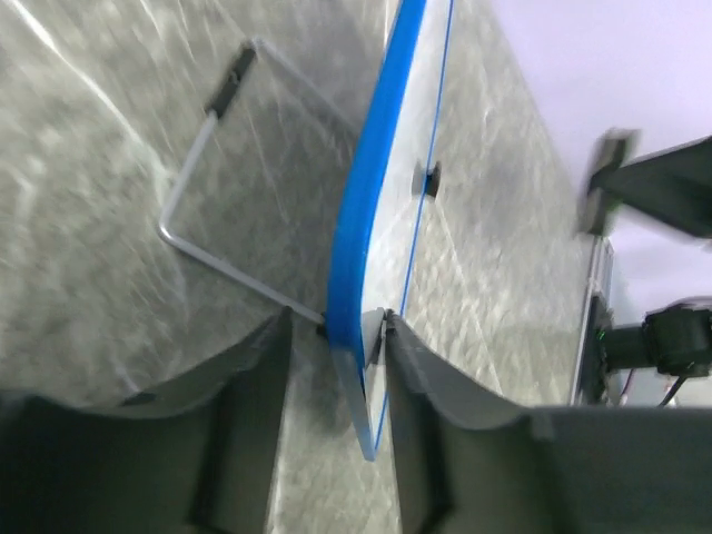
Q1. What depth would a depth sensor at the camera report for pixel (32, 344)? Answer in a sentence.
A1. Measured from the camera, pixel (32, 344) is 161 mm away.

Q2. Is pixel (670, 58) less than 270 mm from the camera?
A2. No

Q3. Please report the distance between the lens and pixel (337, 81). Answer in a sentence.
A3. Pixel (337, 81) lies at roughly 330 mm from the camera.

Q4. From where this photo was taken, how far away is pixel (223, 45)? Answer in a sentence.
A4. Pixel (223, 45) lies at roughly 258 mm from the camera.

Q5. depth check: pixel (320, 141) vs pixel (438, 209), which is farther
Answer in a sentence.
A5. Given pixel (320, 141) and pixel (438, 209), the farther one from the lens is pixel (438, 209).

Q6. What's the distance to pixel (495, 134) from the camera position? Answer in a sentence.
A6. Pixel (495, 134) appears at a camera distance of 540 mm.

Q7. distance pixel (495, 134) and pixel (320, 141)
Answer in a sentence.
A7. Taking depth into account, pixel (495, 134) and pixel (320, 141) are 319 mm apart.

